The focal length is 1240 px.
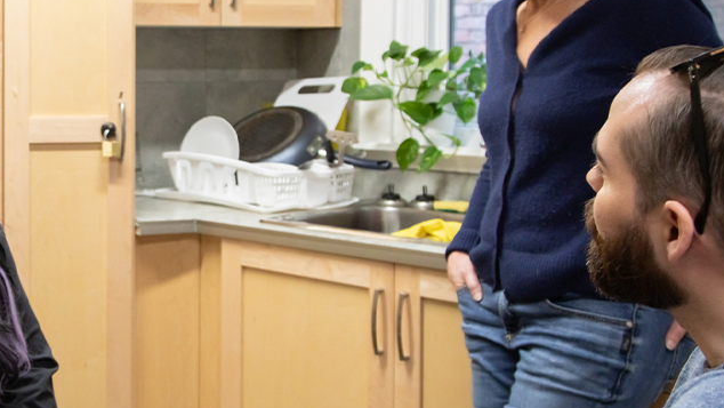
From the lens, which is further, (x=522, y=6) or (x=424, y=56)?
(x=424, y=56)

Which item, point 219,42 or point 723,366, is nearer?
point 723,366

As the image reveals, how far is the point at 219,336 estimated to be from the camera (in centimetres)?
290

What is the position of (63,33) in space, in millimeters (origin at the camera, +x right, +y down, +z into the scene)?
(-655, -373, 2691)

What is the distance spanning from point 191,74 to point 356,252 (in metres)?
1.11

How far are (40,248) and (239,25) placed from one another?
2.68ft

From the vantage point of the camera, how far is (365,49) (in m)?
3.35

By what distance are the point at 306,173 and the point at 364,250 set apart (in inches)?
22.1

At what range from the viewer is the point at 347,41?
3.40 meters

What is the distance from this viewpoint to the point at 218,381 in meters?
2.91

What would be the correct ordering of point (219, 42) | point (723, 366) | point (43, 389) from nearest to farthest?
1. point (723, 366)
2. point (43, 389)
3. point (219, 42)

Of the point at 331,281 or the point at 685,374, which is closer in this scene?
the point at 685,374

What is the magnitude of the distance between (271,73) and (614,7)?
1.80 m

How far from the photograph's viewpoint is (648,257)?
0.99 metres

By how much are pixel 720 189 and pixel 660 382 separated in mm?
1039

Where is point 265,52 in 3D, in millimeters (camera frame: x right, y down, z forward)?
(-276, -434, 3541)

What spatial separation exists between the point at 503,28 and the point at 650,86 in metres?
1.09

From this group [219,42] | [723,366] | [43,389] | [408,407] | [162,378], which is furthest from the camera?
[219,42]

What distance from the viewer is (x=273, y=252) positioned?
8.97ft

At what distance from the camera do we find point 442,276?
2355 millimetres

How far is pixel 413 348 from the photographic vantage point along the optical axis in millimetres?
2434

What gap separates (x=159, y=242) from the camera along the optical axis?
288 centimetres

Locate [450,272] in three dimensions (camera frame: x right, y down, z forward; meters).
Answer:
(0.15, 0.12, 2.11)
